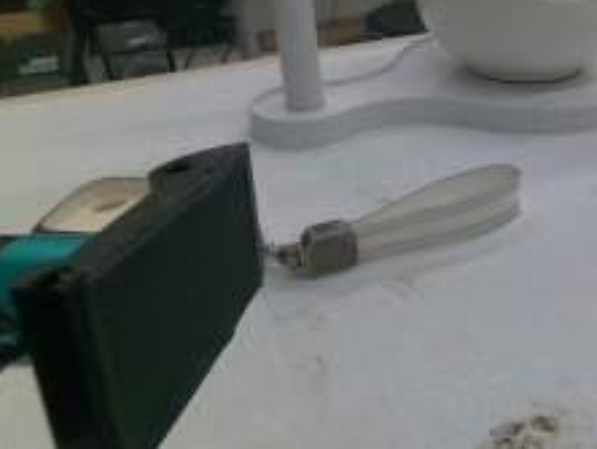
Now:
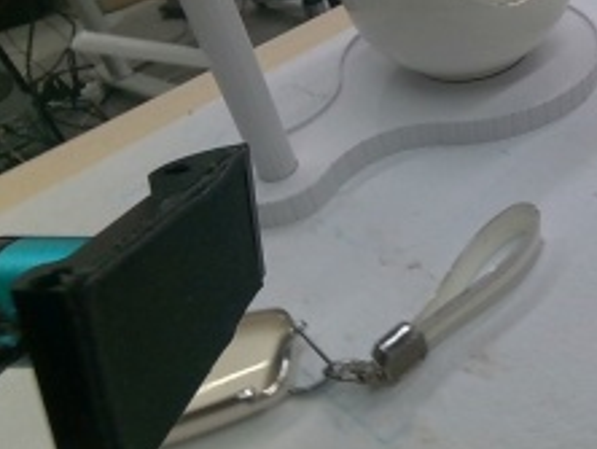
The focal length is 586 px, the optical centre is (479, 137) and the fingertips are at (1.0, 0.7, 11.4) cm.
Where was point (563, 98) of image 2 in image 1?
[595, 109]
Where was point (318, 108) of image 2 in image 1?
[363, 74]
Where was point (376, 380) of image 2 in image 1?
[295, 264]
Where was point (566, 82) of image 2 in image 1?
out of view
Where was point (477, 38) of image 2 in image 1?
[524, 33]
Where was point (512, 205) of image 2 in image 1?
[494, 164]
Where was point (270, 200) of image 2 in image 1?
[284, 119]
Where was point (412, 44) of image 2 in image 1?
[464, 31]
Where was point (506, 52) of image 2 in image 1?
[553, 56]
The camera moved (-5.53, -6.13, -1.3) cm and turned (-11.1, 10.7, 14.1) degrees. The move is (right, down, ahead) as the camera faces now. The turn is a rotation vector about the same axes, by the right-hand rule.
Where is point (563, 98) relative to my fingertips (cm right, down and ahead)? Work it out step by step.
Same point in image 1: (595, 109)
Lens distortion: small
Without the rotation = (595, 109) rotated by (11.1, -10.7, -14.1) degrees = (462, -20)
Shift in y = -20 - 98 = -118 px
Pixels from centre = -20 - 137 = -157 px
Depth = (focal length * move down - pixels from centre * move ahead) / shift = (586 * (-6.13) - (-157) * (-1.3)) / (-118) = (-3592.18 - 204.1) / (-118) = -3796.28 / (-118) = 32.2 cm
Right of the camera = (x - centre x) * depth / focal length = (563 - 479) * 32.2 / 586 = 4.6 cm
Down from the camera = (y - centre y) * depth / focal length = (98 - 137) * 32.2 / 586 = -2.1 cm
From the fingertips = (right, down, depth) - fingertips = (4.6, -2.1, 32.2) - (1.0, 0.7, 11.4) = (3.6, -2.8, 20.8) cm
Between the fingers? no
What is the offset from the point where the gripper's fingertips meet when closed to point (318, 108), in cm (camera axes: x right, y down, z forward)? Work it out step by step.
Same point in image 1: (363, 74)
Lens distortion: small
Without the rotation = (363, 74) rotated by (11.1, -10.7, -14.1) degrees = (209, -3)
Shift in y = -3 - 108 = -111 px
Pixels from centre = -3 - 137 = -140 px
Depth = (focal length * move down - pixels from centre * move ahead) / shift = (586 * (-6.13) - (-140) * (-1.3)) / (-111) = (-3592.18 - 182) / (-111) = -3774.18 / (-111) = 34.0 cm
Right of the camera = (x - centre x) * depth / focal length = (318 - 479) * 34.0 / 586 = -9.3 cm
Down from the camera = (y - centre y) * depth / focal length = (108 - 137) * 34.0 / 586 = -1.7 cm
From the fingertips = (right, down, depth) - fingertips = (-9.3, -1.7, 34.0) - (1.0, 0.7, 11.4) = (-10.3, -2.4, 22.6) cm
Between the fingers? no
